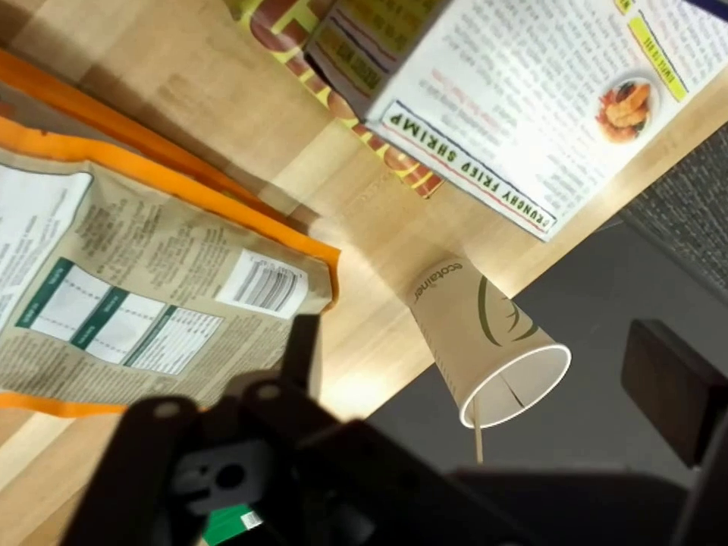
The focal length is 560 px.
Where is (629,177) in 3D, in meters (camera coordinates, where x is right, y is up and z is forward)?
(0.224, 0.081, 0.467)

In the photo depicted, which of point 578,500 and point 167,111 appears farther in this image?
point 167,111

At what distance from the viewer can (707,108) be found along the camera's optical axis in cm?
44.9

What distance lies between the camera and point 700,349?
1.554 meters

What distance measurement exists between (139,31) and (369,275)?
0.225 metres

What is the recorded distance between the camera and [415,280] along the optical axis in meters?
0.438

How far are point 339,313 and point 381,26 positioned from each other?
0.879 ft

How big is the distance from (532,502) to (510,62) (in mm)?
148

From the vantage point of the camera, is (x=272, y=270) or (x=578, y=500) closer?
(x=578, y=500)

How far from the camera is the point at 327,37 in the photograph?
199mm

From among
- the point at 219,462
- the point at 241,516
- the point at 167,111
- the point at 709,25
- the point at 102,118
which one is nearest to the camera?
the point at 219,462

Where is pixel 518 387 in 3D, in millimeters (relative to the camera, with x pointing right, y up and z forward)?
(120, -89, 430)

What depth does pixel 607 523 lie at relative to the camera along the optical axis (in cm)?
8.3

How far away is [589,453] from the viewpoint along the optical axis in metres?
1.352

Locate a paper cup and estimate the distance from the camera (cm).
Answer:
(474,321), 38.8 cm

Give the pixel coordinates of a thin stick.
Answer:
(478, 439)

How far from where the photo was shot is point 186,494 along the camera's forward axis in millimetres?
106

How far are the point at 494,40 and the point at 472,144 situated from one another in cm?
3.9

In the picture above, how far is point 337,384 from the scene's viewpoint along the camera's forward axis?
491mm
